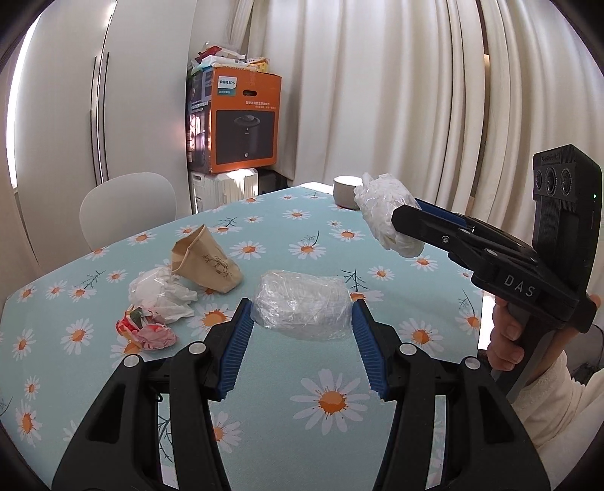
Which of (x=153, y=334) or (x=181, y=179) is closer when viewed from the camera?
(x=153, y=334)

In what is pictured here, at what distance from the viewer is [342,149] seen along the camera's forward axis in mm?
1042

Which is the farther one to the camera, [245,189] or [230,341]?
[245,189]

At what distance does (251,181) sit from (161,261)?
3.030 ft

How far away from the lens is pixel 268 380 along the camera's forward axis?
0.19 meters

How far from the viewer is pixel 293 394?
6.90 inches

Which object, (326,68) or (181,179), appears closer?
(326,68)

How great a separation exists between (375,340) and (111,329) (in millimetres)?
294

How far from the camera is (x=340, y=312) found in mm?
117

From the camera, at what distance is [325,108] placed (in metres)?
1.02

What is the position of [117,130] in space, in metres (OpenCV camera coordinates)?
(-0.869, -0.547, 0.736)

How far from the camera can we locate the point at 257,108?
3.416ft

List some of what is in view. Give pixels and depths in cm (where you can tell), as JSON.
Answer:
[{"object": "squashed brown paper cup", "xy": [206, 261], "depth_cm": 26.8}, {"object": "white tissue wad", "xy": [161, 291], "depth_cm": 22.3}, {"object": "red-and-white crumpled wrapper", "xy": [145, 329], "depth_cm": 17.4}, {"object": "white chair", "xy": [127, 206], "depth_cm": 65.3}, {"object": "clear plastic-wrapped wad", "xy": [301, 308]}, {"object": "daisy tablecloth", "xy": [332, 400], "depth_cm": 17.1}]

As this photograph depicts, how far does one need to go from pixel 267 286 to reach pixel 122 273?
0.32 metres

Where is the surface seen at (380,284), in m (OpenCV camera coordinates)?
(0.115, 0.057, 0.324)

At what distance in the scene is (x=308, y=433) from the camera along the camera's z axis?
0.14 meters

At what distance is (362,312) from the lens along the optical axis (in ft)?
0.35

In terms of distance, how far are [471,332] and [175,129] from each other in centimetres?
138.6
